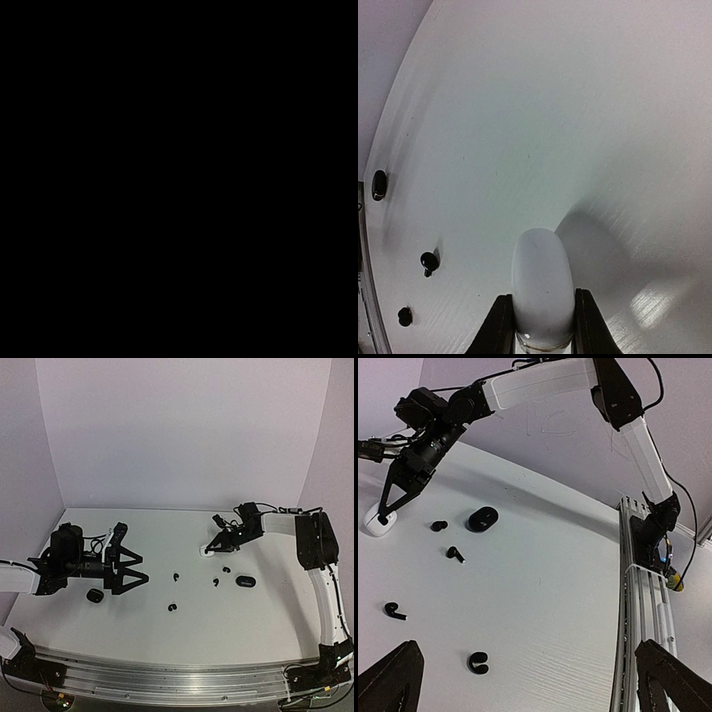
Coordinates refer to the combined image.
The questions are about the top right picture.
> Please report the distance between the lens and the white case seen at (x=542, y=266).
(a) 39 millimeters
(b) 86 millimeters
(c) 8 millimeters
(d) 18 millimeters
(b) 86 millimeters
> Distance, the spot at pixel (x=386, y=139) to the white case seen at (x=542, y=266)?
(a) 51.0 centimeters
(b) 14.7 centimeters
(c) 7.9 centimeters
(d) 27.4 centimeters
(a) 51.0 centimeters
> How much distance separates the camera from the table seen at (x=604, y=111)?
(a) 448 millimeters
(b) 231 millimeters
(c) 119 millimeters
(c) 119 millimeters
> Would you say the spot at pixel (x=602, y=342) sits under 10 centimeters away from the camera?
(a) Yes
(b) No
(a) Yes
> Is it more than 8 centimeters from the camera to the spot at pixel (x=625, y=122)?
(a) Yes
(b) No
(a) Yes
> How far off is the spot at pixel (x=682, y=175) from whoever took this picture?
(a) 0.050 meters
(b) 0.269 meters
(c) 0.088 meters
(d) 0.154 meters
(c) 0.088 meters
